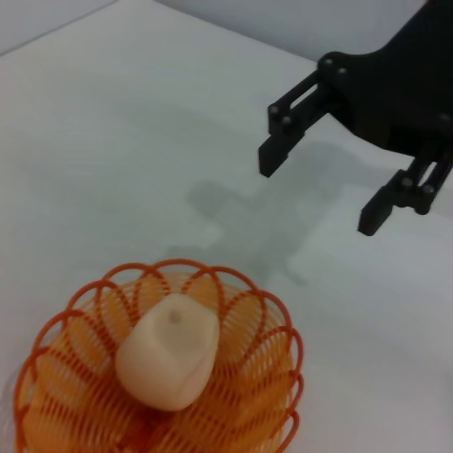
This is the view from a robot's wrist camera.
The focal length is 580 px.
Q1. Is the pastry near [168, 350] small enough across to fit a 10 centimeters opening?
A: Yes
B: No
A1. A: Yes

Q2. What's the as-the-crow-flies distance from the basket near [67, 400] to the pastry near [168, 350]?
A: 5.8 centimeters
B: 3.2 centimeters
C: 0.9 centimeters
D: 1.7 centimeters
A2. A: 5.8 centimeters

